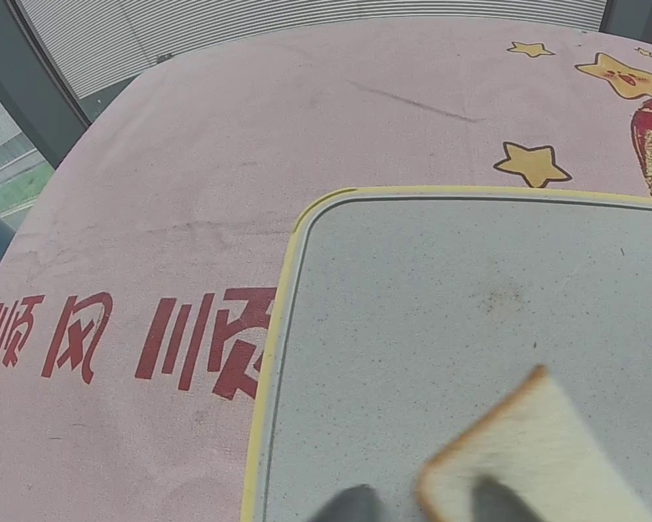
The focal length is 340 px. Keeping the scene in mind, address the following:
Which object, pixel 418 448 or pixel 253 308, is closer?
pixel 418 448

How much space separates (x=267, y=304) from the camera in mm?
137

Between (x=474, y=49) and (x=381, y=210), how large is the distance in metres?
0.20

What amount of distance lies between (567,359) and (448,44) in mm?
268

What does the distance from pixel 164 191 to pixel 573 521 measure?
0.25 meters

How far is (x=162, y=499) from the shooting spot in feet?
0.34

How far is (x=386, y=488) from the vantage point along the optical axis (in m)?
0.08

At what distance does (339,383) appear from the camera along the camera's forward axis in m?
0.11

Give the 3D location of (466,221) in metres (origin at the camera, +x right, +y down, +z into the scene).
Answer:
(0.056, -0.018, 0.133)

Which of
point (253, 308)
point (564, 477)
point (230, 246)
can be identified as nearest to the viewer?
point (564, 477)

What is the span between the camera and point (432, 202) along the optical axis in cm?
14.4

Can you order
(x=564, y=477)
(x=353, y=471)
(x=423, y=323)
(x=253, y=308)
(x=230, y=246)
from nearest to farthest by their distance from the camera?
(x=564, y=477) < (x=353, y=471) < (x=423, y=323) < (x=253, y=308) < (x=230, y=246)

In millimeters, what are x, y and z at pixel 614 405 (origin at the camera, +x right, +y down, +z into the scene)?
(89, 43, 75)

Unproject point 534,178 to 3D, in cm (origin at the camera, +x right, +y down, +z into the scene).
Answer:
(9.6, -4.3, 14.3)

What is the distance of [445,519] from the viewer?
0.242 feet

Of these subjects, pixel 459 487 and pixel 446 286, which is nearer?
pixel 459 487

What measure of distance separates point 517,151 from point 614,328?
10.5cm

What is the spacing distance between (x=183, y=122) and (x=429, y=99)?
0.587ft

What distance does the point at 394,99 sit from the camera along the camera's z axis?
20.7 cm

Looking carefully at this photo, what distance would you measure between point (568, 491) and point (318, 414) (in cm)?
7.9

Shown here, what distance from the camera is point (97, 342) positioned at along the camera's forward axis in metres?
0.15

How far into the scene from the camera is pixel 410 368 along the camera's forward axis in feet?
0.34
